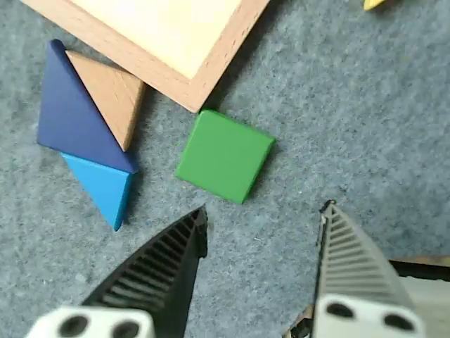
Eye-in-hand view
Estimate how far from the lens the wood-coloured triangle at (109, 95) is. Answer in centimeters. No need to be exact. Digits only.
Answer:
14
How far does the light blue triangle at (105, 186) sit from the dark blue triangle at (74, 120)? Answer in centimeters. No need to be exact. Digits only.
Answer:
3
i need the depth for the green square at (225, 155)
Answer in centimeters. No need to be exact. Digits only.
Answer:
14
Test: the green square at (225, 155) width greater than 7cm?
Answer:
No.
